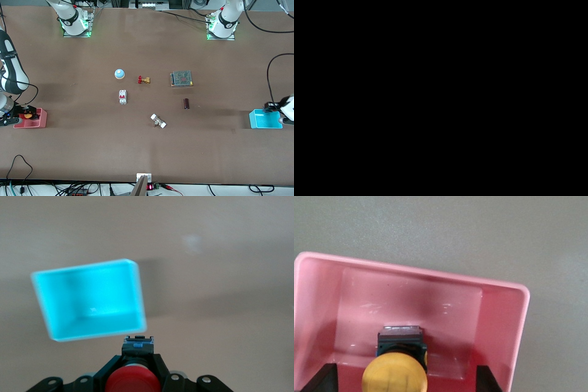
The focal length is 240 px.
I need to move sideways to line up with the yellow button at [394, 385], and the move is 0.3 inches left.
The depth at the yellow button at [394, 385] is 5.4 inches.
